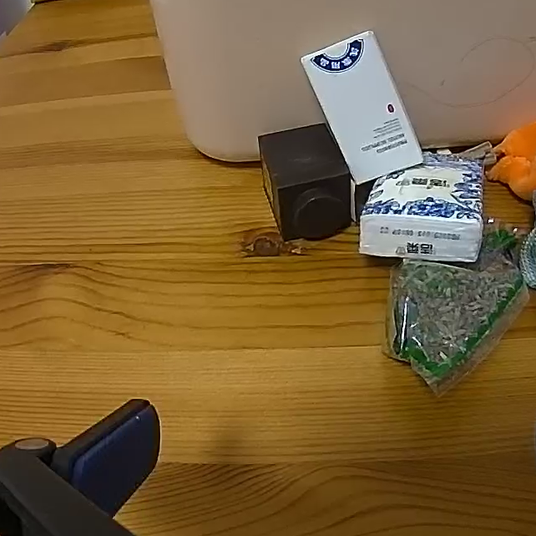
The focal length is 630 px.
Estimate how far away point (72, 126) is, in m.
0.342
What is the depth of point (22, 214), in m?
0.291
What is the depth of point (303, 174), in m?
0.258
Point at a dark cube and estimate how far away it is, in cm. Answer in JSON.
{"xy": [303, 180], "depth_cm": 25.6}
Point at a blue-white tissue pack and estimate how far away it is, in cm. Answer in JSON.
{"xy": [423, 206], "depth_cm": 23.7}
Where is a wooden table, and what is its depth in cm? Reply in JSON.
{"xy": [58, 300], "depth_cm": 25.1}
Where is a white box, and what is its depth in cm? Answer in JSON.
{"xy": [361, 103], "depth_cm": 24.8}
